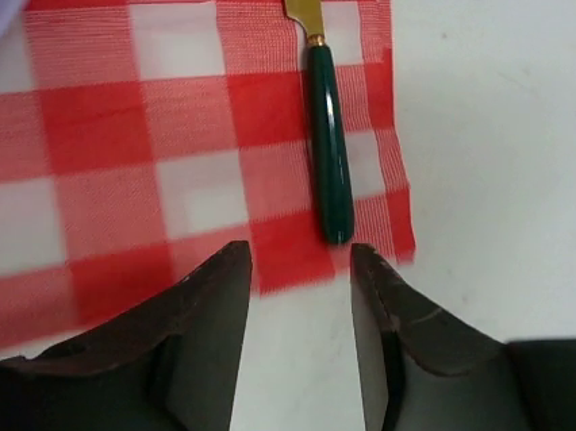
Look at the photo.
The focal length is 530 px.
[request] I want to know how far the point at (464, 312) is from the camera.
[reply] about 275 millimeters
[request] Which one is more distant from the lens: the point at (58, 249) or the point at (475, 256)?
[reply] the point at (475, 256)
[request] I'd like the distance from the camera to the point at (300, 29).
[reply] about 209 millimeters
